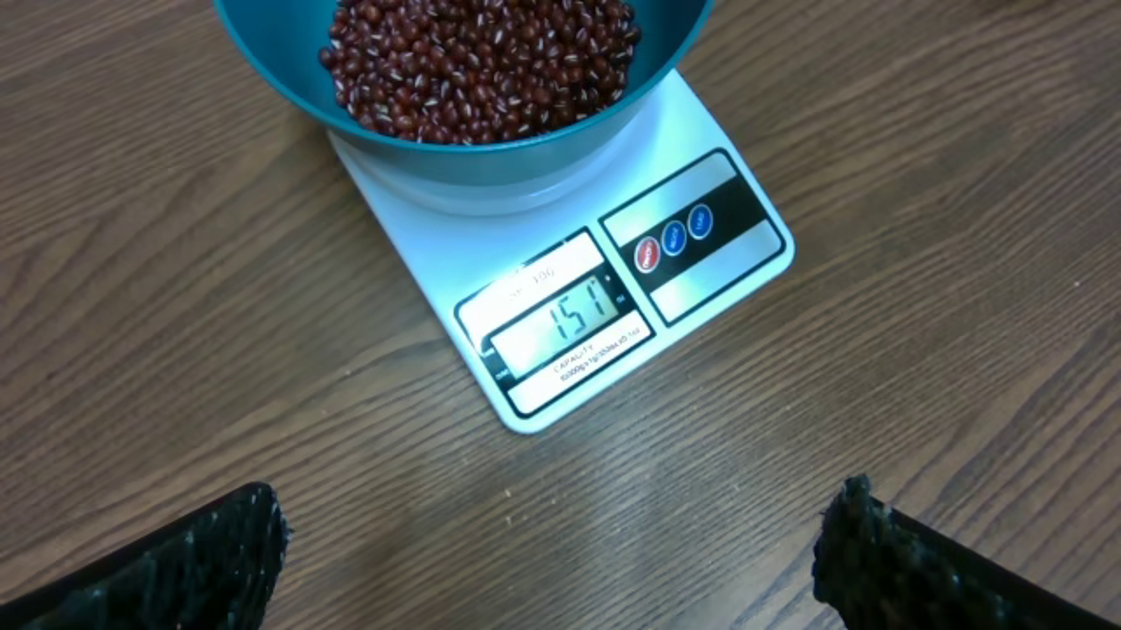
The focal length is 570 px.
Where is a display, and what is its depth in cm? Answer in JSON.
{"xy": [578, 312], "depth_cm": 24.2}
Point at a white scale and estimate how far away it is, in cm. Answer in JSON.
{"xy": [582, 263], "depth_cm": 24.4}
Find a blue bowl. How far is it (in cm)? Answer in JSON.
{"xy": [277, 27], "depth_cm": 20.1}
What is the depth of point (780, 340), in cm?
26.0
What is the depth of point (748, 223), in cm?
25.3
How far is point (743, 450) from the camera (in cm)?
24.9
